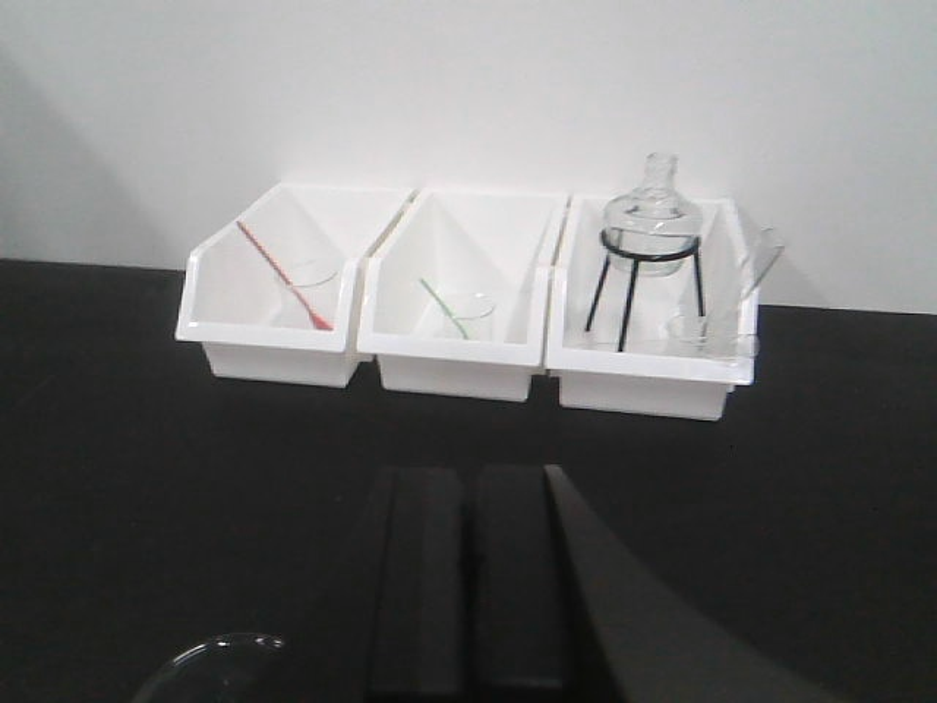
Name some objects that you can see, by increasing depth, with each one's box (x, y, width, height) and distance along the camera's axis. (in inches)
white plastic bin: [546, 196, 211, 224]; 21.5 in
clear glass flask: [603, 152, 100, 123]; 22.4 in
black metal tripod stand: [586, 230, 120, 122]; 22.4 in
clear glass beaker: [275, 256, 66, 74]; 26.2 in
white plastic bin: [176, 183, 234, 204]; 26.9 in
white plastic bin: [359, 189, 208, 212]; 29.7 in

